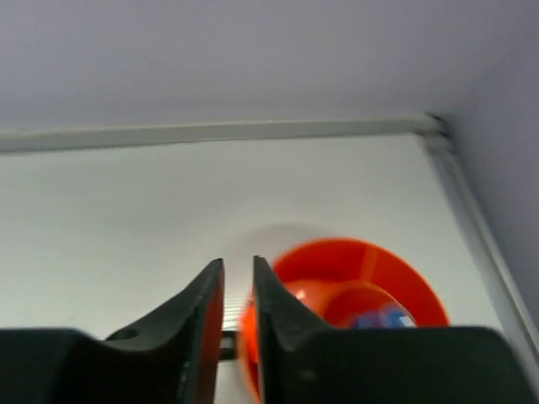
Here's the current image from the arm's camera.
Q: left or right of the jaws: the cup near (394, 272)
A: right
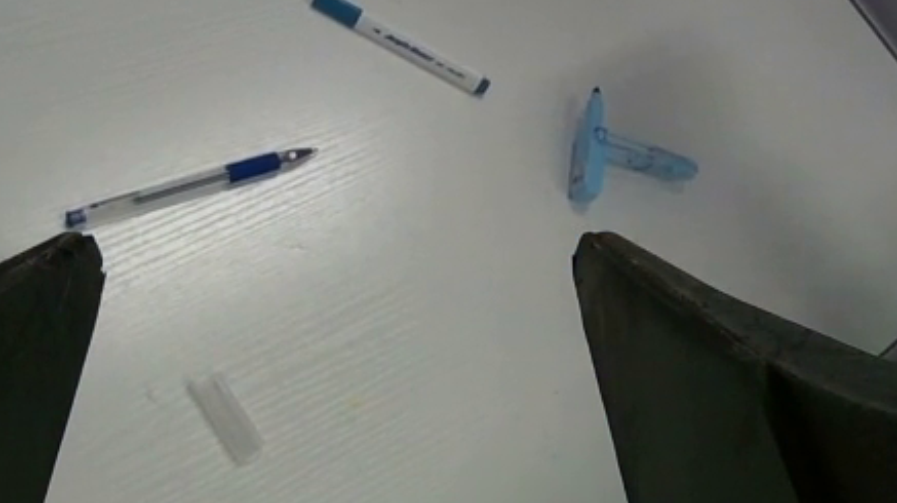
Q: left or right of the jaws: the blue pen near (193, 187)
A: left
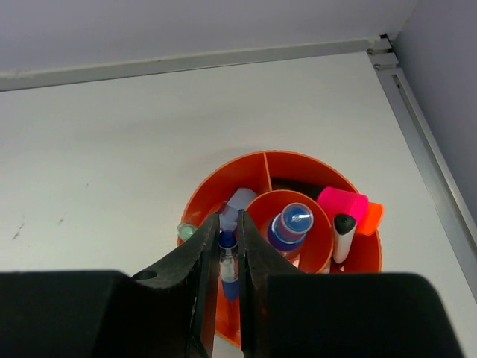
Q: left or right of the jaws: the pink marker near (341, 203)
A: right
